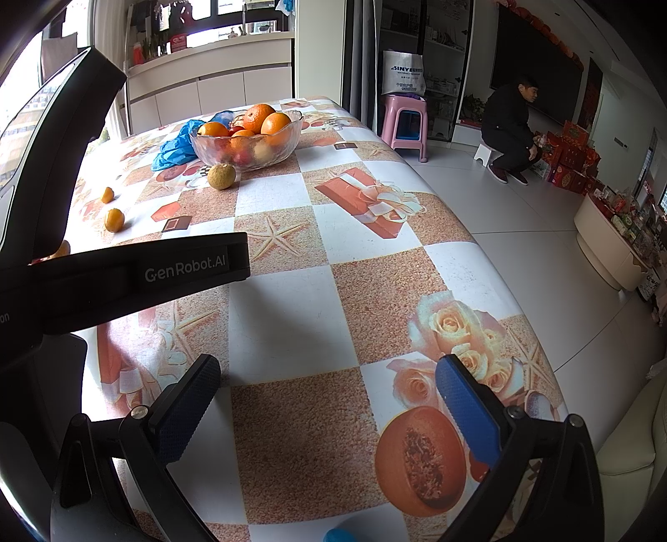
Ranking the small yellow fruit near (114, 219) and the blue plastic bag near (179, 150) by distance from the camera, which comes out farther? The blue plastic bag
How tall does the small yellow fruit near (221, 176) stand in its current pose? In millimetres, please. ~22 mm
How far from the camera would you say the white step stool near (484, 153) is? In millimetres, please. ~1666 mm
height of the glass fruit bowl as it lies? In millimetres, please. ~45 mm
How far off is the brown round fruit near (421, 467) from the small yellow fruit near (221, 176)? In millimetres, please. ~260 mm
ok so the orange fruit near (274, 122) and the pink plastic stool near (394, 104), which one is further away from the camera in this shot The pink plastic stool
